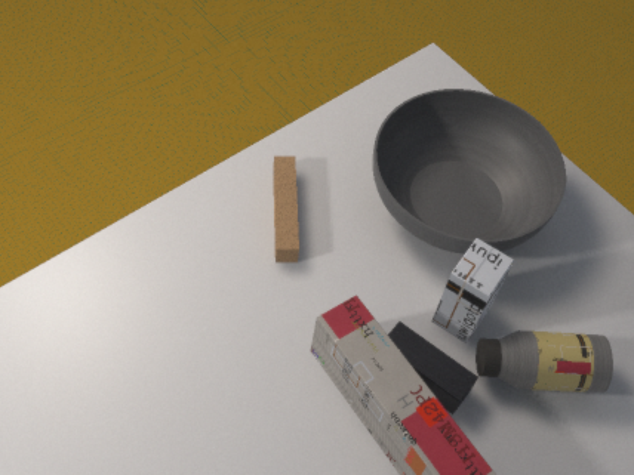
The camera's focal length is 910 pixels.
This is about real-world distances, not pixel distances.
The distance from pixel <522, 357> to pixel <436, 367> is 66 mm.
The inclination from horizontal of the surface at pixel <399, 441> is 89 deg.
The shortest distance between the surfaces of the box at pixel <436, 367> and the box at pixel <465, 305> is 30 mm.
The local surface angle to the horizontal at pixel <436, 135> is 40 deg.
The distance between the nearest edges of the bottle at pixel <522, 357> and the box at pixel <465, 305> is 9 mm.
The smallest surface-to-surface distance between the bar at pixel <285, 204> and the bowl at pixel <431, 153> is 69 mm.
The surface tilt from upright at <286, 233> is 90 deg.
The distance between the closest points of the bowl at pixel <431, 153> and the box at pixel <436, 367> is 74 mm.
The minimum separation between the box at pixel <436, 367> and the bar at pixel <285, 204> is 104 mm.
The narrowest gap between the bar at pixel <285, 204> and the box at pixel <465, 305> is 124 mm.
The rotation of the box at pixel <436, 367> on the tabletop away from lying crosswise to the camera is 38 deg.
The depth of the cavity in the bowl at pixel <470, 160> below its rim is 55 mm.
